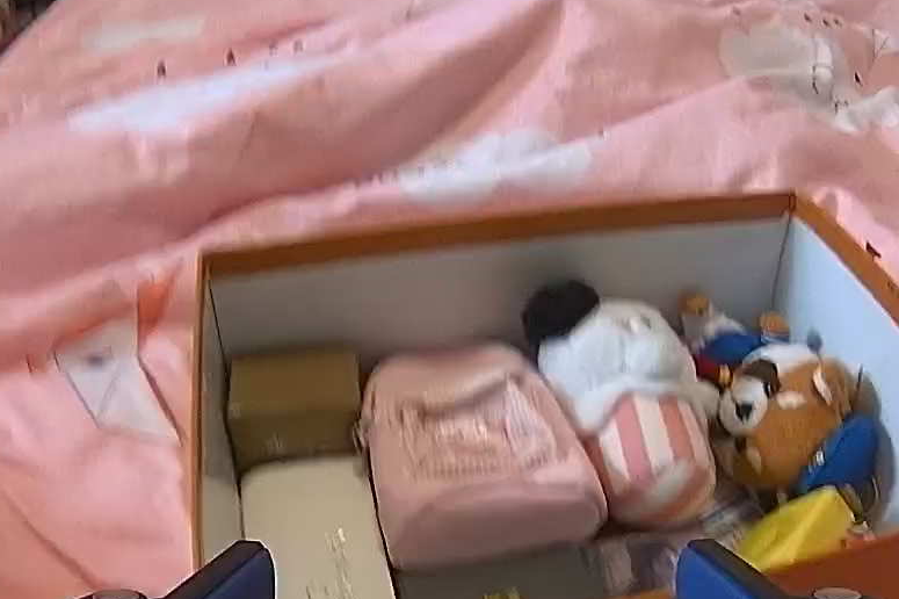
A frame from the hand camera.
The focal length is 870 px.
the pink pouch at pixel (483, 467) measured width ... 8.6cm
